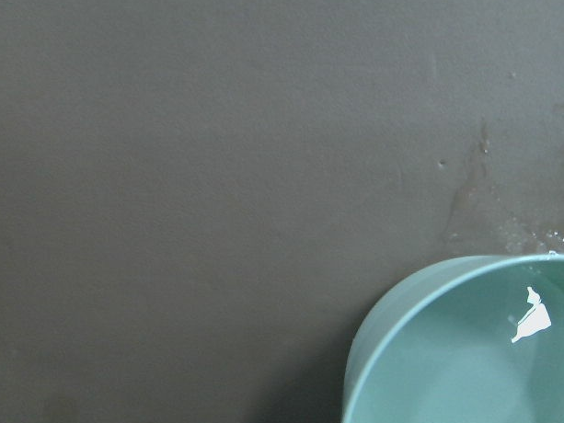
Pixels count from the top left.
Give me the depth of the spot at (362,4). Measure in inches. Number only. 6.0
Give me the depth of the spot at (52,150). Measure in inches. Number only. 6.0
Give me the depth of the spot at (201,81). Measure in inches. Number only. 6.0
